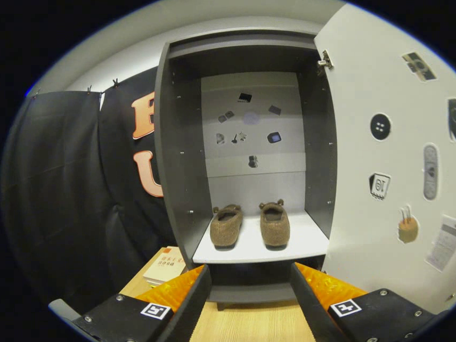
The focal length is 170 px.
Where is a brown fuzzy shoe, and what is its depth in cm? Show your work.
Pixel: (276, 230)
Opposite edges: (260, 227), (289, 221)
Size in pixels = sqrt((289 - 260)^2 + (227 - 221)^2) = 30 px
True size: about 6.7 cm
Depth = focal length * true size / size in pixels = 170 * 6.7 / 30 = 38.0 cm
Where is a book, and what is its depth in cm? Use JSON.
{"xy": [167, 267], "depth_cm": 55.6}
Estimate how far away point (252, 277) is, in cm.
50.0
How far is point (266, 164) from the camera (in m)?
0.572
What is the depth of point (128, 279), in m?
0.786
